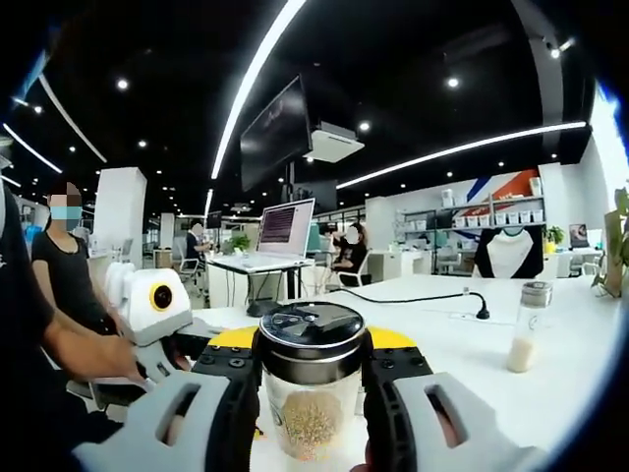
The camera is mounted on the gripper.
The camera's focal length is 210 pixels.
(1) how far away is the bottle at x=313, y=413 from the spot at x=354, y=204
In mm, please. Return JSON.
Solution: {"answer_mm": 6040}
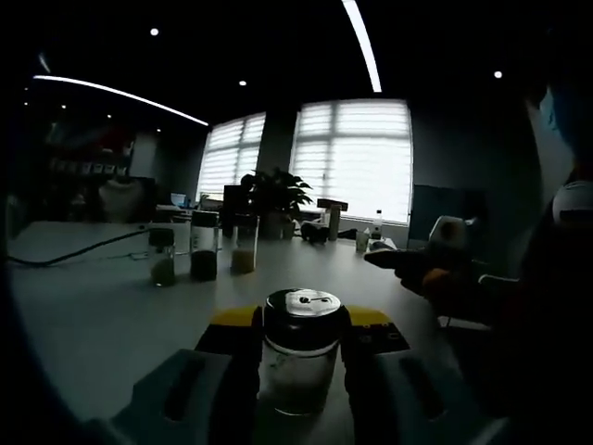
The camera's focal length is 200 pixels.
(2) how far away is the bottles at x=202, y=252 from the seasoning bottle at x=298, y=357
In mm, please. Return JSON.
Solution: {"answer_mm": 276}
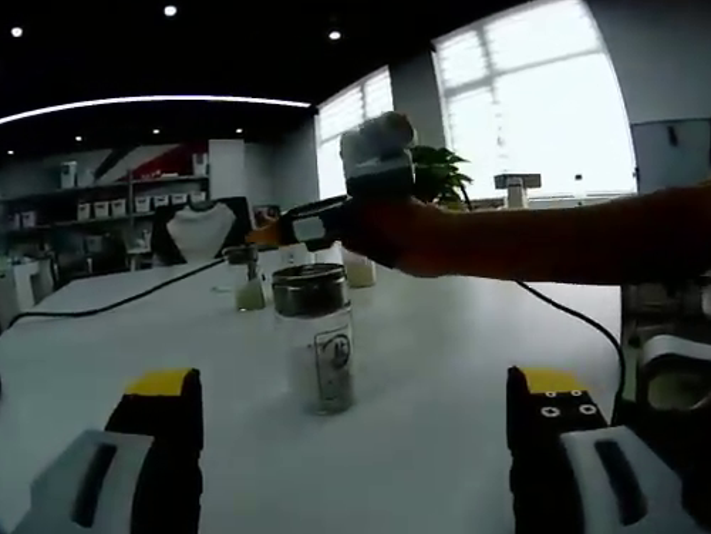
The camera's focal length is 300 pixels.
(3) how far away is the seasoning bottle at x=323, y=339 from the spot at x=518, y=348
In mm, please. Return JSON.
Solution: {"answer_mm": 163}
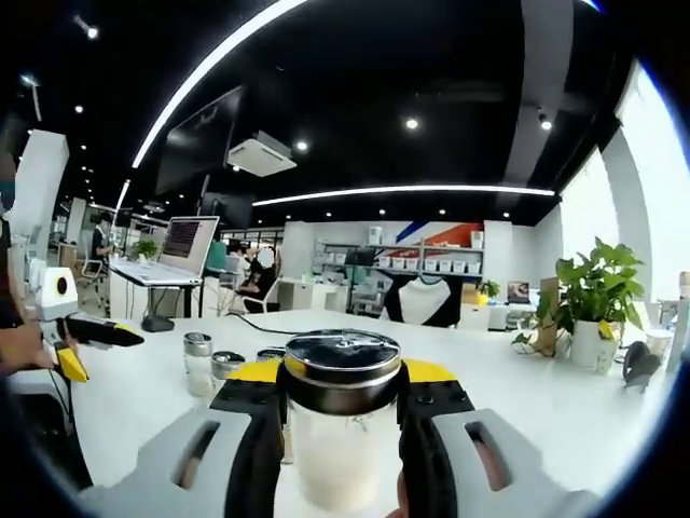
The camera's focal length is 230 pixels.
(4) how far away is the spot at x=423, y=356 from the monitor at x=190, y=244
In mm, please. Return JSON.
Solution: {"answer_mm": 876}
